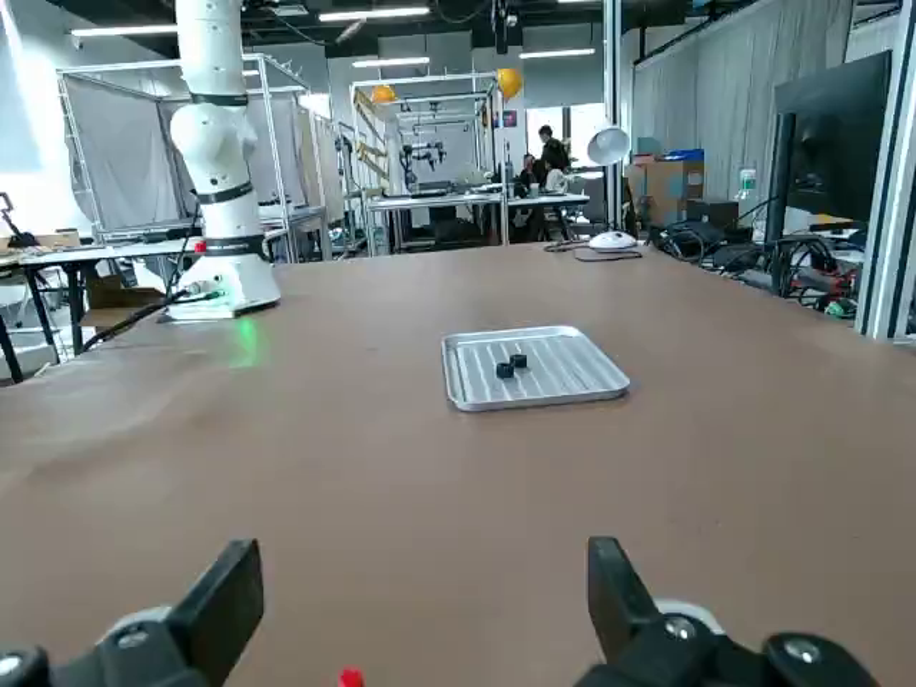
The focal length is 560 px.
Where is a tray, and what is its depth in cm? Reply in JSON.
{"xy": [570, 371], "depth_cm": 66.7}
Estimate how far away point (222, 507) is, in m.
0.45
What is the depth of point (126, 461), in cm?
53.3
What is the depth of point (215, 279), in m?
1.09
